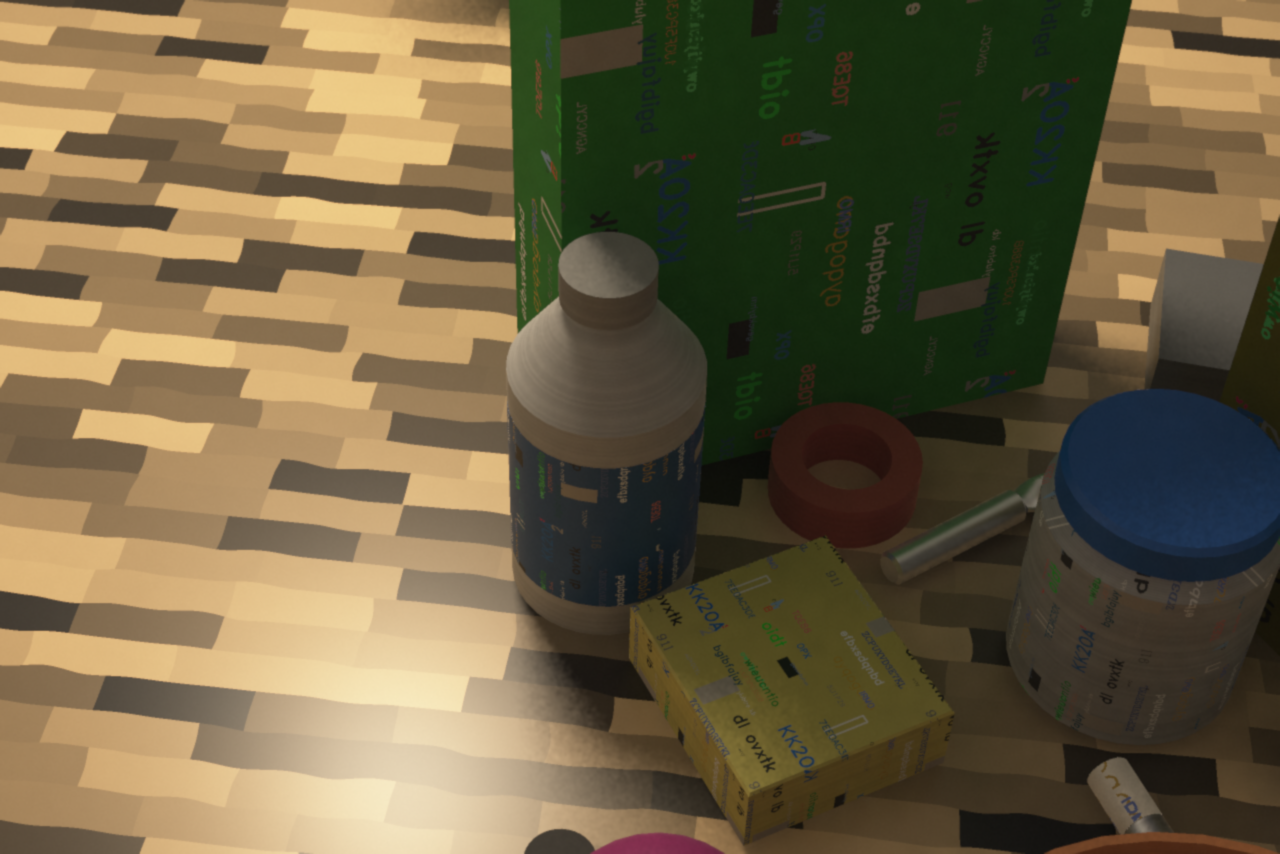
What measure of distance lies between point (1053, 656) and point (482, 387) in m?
0.24

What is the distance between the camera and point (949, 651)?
27.22 inches

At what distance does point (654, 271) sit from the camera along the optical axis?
61.4cm

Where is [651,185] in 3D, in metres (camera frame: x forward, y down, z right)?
(0.644, -0.076, 0.004)

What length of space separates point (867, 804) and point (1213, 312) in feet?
0.81

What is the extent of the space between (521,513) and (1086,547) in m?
0.18

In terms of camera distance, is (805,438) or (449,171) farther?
(449,171)

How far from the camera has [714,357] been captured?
709 millimetres

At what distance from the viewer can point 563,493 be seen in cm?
64.6

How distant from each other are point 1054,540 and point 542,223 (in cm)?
19.2

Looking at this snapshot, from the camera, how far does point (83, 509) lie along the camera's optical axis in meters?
0.73

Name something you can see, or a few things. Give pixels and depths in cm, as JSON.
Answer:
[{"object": "block", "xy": [1197, 321], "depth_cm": 76.5}]

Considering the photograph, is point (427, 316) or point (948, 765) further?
point (427, 316)

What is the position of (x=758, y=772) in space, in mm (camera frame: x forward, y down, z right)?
(621, 104, 36)

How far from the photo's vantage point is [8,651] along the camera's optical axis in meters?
0.68

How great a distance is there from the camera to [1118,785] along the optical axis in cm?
63.9

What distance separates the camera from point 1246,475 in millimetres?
618
